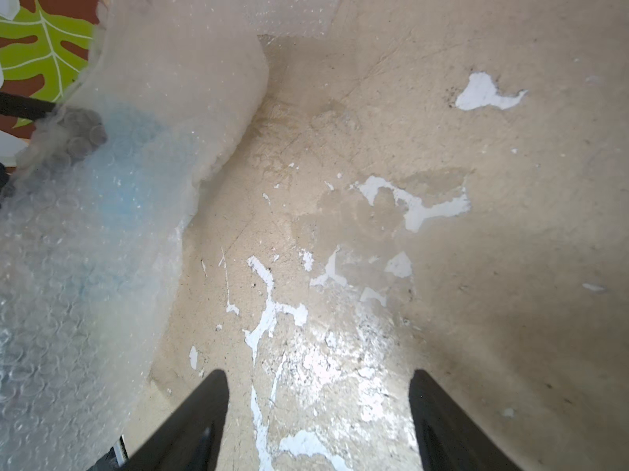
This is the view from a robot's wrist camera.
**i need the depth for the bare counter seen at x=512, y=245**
12.3 cm

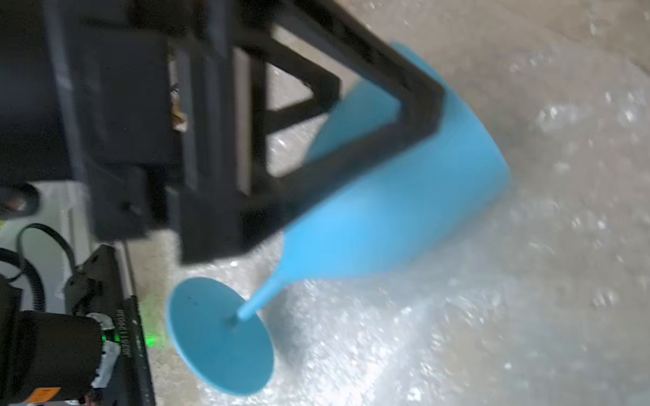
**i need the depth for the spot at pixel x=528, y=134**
19.8 cm

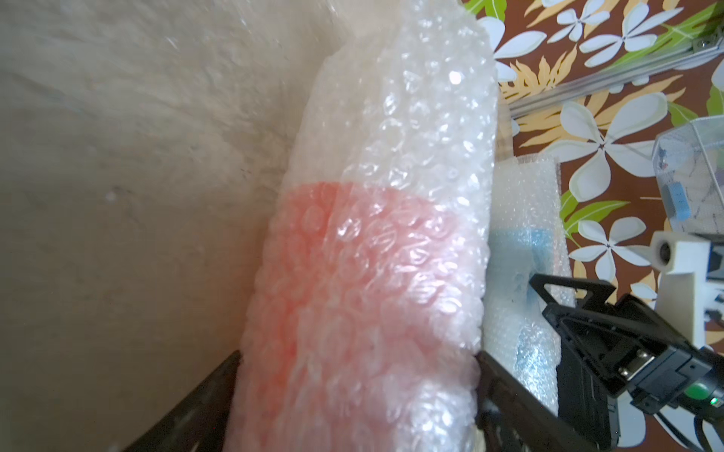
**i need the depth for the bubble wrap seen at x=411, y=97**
8.4 cm

